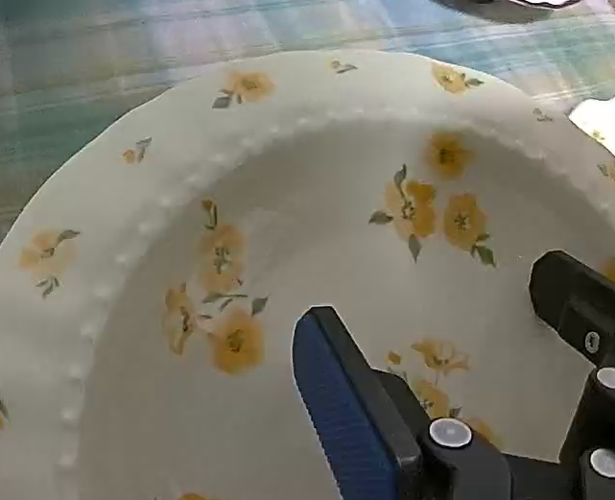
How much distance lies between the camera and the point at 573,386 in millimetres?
153

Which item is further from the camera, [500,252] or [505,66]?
[505,66]

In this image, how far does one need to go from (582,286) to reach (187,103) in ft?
0.357

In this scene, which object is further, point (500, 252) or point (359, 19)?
point (359, 19)

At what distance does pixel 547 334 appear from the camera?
6.26 inches

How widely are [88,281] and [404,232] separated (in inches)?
3.43

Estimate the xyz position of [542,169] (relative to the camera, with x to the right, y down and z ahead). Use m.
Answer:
(0.067, -0.019, 0.156)

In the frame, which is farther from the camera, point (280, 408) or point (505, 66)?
point (505, 66)

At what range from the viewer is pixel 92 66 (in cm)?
24.2

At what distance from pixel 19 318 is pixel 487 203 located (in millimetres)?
123

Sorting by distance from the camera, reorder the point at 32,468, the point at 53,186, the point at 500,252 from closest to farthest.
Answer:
the point at 32,468, the point at 53,186, the point at 500,252

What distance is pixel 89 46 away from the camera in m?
0.246

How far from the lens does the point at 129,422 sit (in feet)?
0.349

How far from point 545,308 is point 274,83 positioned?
9.5 cm

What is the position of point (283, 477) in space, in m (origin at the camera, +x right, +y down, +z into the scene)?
(-0.003, 0.054, 0.134)

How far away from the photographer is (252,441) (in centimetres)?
13.2

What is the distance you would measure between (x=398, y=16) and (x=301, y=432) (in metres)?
0.246

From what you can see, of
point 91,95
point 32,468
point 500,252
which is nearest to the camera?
point 32,468

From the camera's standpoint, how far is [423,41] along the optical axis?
306mm

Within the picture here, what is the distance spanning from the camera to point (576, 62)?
34.0cm

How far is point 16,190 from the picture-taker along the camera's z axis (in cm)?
21.0

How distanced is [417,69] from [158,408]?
4.33 inches

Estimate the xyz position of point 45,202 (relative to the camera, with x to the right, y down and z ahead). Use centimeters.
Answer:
(-5.1, -0.9, 10.8)
